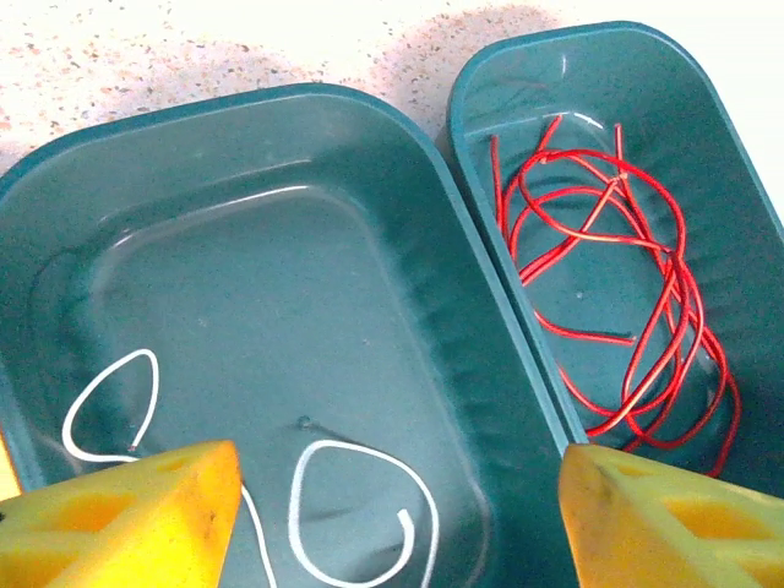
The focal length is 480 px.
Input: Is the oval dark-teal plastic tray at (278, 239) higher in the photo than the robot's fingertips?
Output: Yep.
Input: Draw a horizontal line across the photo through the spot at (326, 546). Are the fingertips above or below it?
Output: Above.
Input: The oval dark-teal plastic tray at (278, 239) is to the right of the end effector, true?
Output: Nope.
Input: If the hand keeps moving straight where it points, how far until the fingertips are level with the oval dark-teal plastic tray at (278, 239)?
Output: 144 millimeters.
